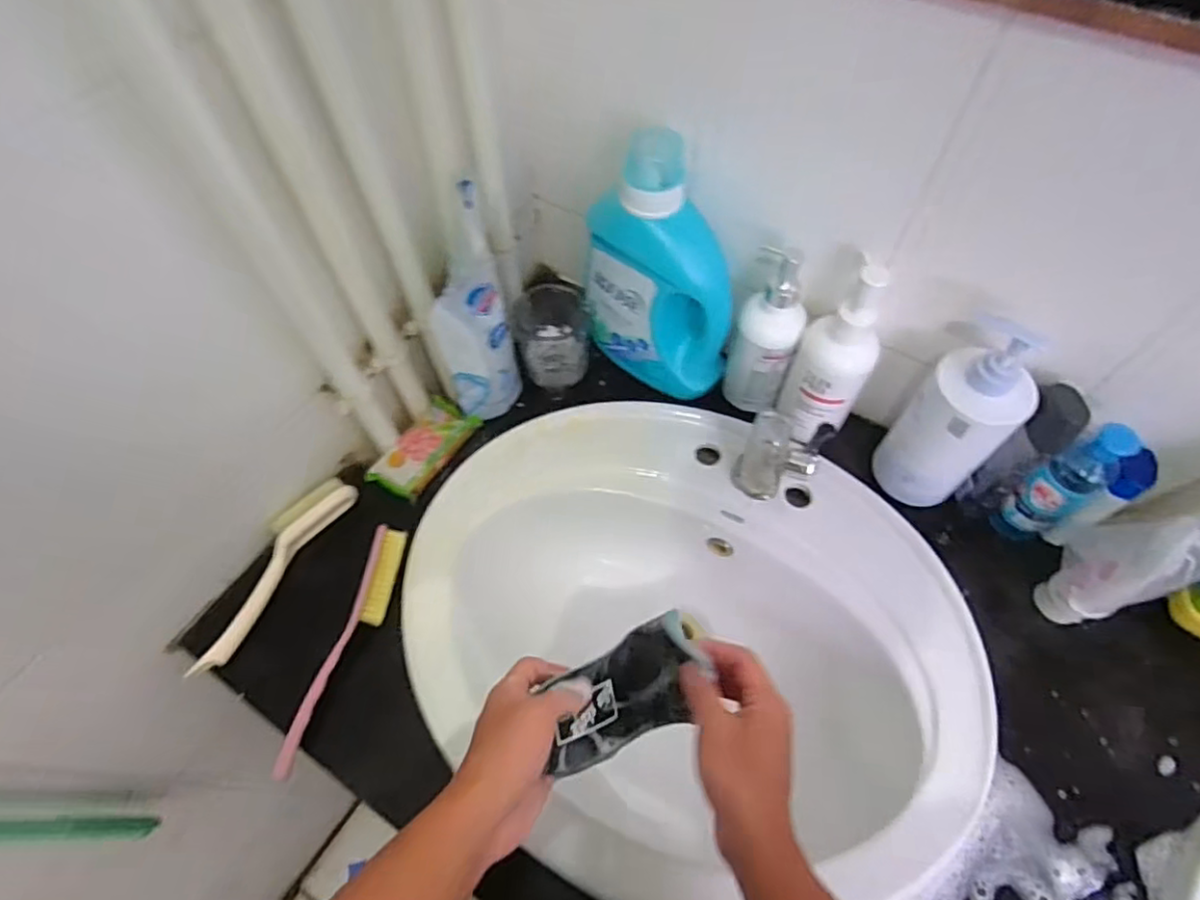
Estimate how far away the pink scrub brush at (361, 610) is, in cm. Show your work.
Edges: (393, 530), (284, 779)
True size across the line of sight ≈ 24.9 cm
Apparent size = sqrt((393 - 284)^2 + (779 - 530)^2) = 272 px
Focal length ≈ 630 px
Depth = focal length * true size / apparent size = 630 * 24.9 / 272 = 57.7 cm
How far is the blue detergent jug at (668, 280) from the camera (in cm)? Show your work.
Edges: (663, 126), (661, 393)
True size across the line of sight ≈ 27.0 cm
Apparent size = sqrt((663 - 661)^2 + (393 - 126)^2) = 267 px
Depth = focal length * true size / apparent size = 630 * 27.0 / 267 = 63.7 cm
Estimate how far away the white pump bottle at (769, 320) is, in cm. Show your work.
Edges: (797, 251), (736, 408)
True size across the line of sight ≈ 17.4 cm
Apparent size = sqrt((797 - 736)^2 + (408 - 251)^2) = 168 px
Depth = focal length * true size / apparent size = 630 * 17.4 / 168 = 65.2 cm
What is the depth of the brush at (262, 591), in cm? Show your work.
Edges: (342, 481), (184, 677)
True size across the line of sight ≈ 24.6 cm
Apparent size = sqrt((342 - 184)^2 + (677 - 481)^2) = 252 px
Depth = focal length * true size / apparent size = 630 * 24.6 / 252 = 61.5 cm
